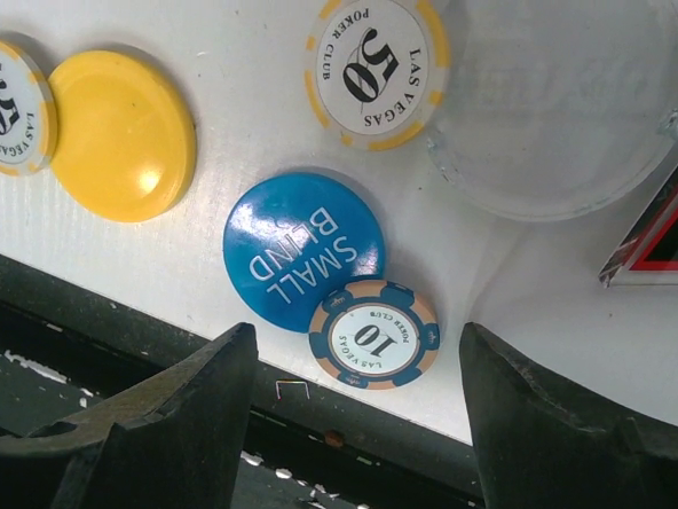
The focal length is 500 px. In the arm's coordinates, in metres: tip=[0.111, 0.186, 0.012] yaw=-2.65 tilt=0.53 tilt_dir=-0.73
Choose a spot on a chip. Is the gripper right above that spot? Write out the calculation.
Chip: pixel (375, 331)
Going straight down, the gripper lands at: (358, 331)
Gap right in the picture ≈ 0.004 m
Gap up in the picture ≈ 0.000 m
Picture right, in the arm's axes = (cos(yaw), sin(yaw)) = (cos(-2.65), sin(-2.65)) = (-0.882, -0.472)
Picture up, in the arm's axes = (-sin(yaw), cos(yaw)) = (0.472, -0.882)
Move = gap right · picture right + gap up · picture up = 0.004 · (-0.882, -0.472) + 0.000 · (0.472, -0.882) = (-0.004, -0.002) m
Target = tip + move = (0.111, 0.186) + (-0.004, -0.002) = (0.107, 0.184) m
Distance to move = √((-0.004)² + (-0.002)²) = 0.004 m
Lined up (within 0.02 m)? 0.004 < 0.02, so yes
